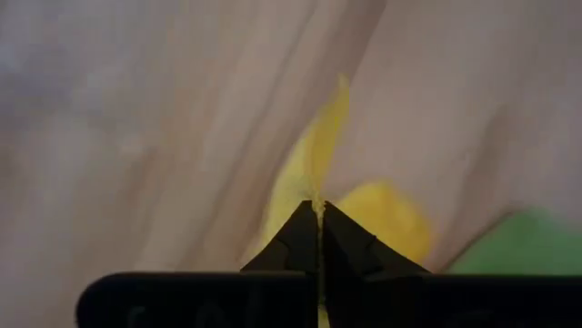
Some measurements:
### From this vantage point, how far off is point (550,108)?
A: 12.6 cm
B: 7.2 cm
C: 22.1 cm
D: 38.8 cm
C

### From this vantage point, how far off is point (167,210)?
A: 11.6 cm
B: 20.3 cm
B

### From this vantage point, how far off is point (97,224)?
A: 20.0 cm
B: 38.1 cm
A

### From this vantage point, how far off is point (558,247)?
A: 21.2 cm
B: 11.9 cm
A

